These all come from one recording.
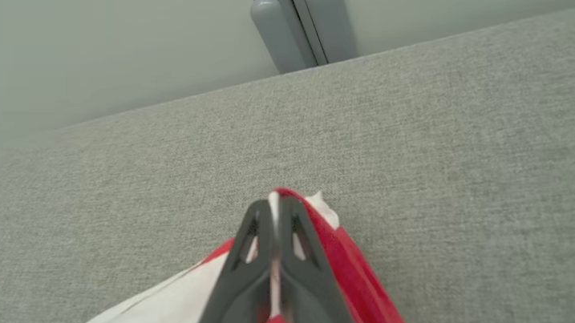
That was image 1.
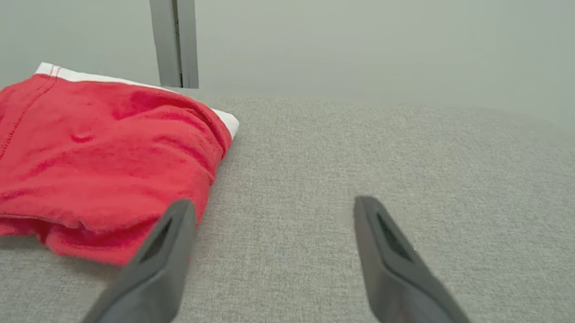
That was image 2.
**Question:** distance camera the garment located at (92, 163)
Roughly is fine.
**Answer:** about 24 centimetres

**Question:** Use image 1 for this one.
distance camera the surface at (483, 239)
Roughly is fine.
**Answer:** about 14 centimetres

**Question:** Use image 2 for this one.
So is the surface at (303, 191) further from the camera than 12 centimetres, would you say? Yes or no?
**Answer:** yes

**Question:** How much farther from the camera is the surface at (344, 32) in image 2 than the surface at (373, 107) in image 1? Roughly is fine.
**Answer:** 52 centimetres

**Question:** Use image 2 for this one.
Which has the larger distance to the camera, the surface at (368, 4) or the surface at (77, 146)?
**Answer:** the surface at (368, 4)

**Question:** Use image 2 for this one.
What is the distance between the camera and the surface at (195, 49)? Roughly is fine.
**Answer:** about 73 centimetres

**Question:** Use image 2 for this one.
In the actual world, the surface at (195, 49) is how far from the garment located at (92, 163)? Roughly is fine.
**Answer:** about 54 centimetres

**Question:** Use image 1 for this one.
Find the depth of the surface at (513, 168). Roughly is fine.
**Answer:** about 15 centimetres

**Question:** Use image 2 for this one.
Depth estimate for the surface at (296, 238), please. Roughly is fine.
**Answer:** about 25 centimetres

